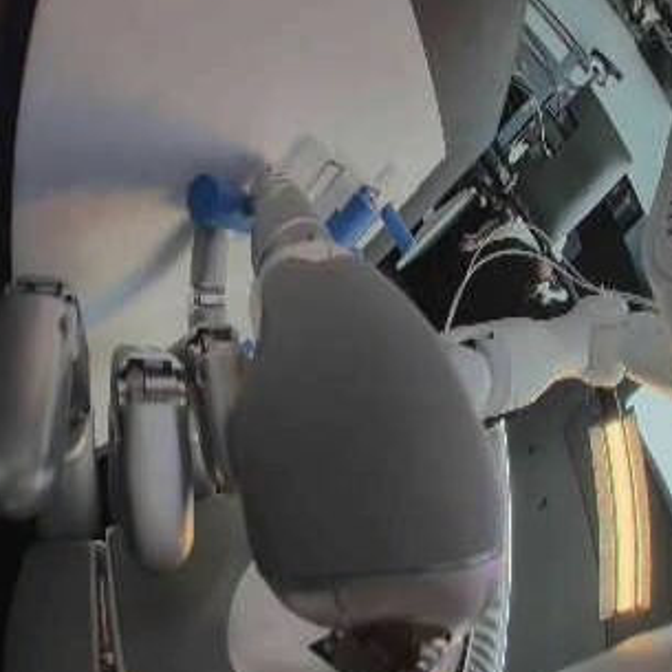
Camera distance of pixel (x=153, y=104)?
5.7 cm
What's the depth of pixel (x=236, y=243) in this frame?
14.8 cm
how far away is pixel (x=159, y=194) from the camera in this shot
8.3 cm
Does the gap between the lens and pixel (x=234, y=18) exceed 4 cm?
yep
